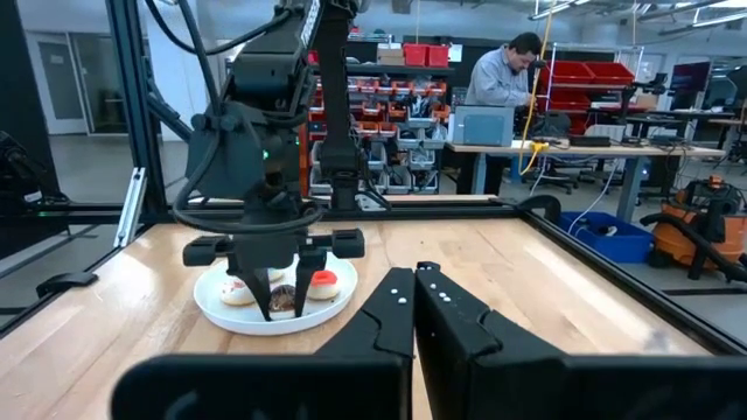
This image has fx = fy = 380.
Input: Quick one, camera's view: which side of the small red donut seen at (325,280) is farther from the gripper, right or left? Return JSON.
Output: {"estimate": "left"}
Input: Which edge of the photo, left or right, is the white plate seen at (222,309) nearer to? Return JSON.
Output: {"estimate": "left"}
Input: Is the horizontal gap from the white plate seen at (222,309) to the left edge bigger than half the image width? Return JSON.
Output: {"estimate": "no"}
